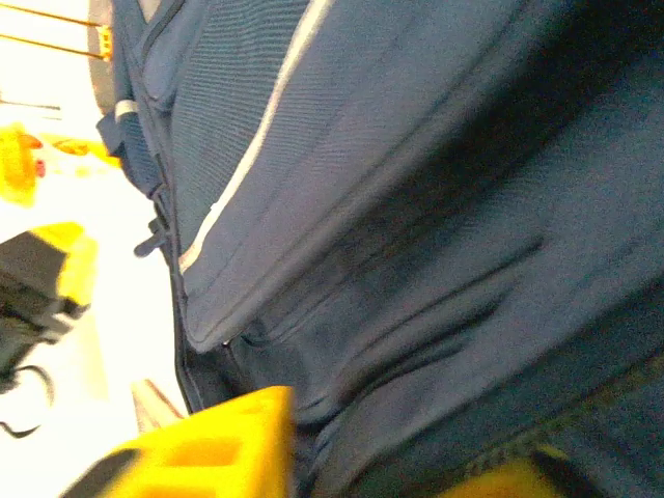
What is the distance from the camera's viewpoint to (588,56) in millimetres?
73

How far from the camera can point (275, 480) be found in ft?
0.224

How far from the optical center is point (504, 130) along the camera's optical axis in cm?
8.1

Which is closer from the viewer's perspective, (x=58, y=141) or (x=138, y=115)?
(x=138, y=115)

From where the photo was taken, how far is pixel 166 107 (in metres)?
0.246

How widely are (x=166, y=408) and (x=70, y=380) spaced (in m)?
0.336

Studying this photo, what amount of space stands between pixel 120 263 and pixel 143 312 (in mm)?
88

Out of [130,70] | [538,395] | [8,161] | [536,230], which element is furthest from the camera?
[8,161]

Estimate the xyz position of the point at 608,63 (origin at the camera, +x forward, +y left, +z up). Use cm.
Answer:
(7.3, -5.0, 3.4)

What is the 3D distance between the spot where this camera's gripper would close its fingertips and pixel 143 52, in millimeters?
263

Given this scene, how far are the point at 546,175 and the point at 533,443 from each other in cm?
5.0

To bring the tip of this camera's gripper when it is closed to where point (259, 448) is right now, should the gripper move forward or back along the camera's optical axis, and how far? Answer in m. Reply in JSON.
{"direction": "back", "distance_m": 0.028}

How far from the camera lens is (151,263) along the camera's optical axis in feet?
1.468

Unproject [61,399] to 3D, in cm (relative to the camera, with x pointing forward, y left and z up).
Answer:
(66.6, 44.5, -24.3)

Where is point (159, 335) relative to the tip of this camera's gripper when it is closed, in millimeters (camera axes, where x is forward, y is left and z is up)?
(363, 194, -57)

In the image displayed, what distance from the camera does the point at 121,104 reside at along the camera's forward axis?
31.3cm

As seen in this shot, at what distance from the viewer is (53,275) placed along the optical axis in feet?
1.032

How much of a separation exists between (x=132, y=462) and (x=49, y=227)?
1.106ft

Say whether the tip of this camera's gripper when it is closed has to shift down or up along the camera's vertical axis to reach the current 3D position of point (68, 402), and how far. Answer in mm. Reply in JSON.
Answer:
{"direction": "down", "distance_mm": 213}

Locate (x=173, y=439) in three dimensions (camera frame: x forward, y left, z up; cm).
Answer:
(6.7, 2.6, -3.1)

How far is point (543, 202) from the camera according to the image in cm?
8.1

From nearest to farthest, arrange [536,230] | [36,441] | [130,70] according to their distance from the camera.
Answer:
1. [536,230]
2. [130,70]
3. [36,441]

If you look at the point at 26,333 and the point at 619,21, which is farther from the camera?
the point at 26,333

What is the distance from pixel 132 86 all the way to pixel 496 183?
300mm

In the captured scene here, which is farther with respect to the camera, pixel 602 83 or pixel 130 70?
pixel 130 70

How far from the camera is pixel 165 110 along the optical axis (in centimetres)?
24.7

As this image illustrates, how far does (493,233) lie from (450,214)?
0.011 metres
